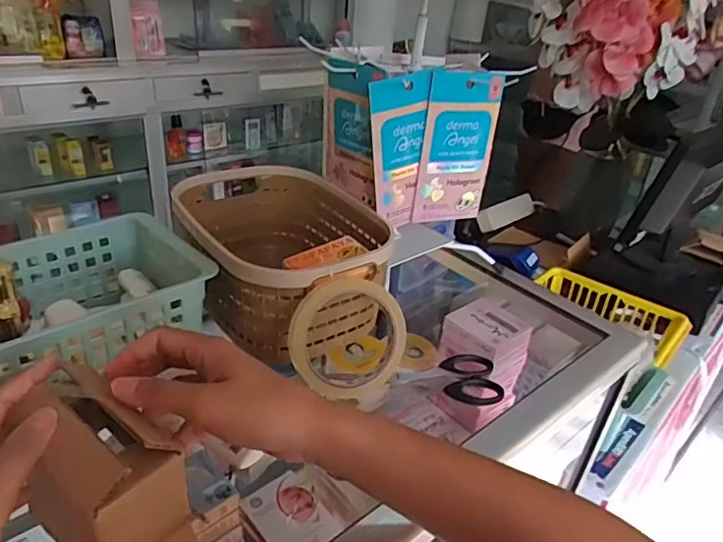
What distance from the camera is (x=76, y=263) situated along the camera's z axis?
48.1 centimetres

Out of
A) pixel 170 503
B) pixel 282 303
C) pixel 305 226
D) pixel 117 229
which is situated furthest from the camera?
pixel 305 226

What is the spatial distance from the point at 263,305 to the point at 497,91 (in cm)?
29.2

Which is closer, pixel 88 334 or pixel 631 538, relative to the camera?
pixel 631 538

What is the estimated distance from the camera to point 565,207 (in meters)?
1.373

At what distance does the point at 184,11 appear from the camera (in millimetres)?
2012

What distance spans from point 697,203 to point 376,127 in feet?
2.813

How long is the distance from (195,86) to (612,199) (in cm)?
130.6

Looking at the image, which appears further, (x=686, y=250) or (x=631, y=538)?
(x=686, y=250)

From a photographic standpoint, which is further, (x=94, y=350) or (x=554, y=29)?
(x=554, y=29)

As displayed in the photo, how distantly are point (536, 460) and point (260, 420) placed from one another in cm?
91.0

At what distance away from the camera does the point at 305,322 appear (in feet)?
1.374

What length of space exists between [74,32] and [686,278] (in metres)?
1.833

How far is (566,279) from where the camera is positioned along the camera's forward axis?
1.013 metres

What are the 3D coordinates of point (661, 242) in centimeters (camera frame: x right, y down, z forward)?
(59.1, -5.7, 107.7)

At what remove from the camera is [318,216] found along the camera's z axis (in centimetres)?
60.2

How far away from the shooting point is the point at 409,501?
0.315 meters

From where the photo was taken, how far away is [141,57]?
1828mm

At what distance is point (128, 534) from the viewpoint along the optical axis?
10.87 inches

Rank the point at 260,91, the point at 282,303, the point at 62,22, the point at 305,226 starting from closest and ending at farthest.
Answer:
the point at 282,303 → the point at 305,226 → the point at 62,22 → the point at 260,91

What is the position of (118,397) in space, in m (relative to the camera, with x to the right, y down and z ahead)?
(-0.134, 0.070, 0.302)

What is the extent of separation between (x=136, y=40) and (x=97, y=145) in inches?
14.94

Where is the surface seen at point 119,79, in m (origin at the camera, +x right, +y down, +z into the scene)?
(-0.725, -0.575, 1.638)
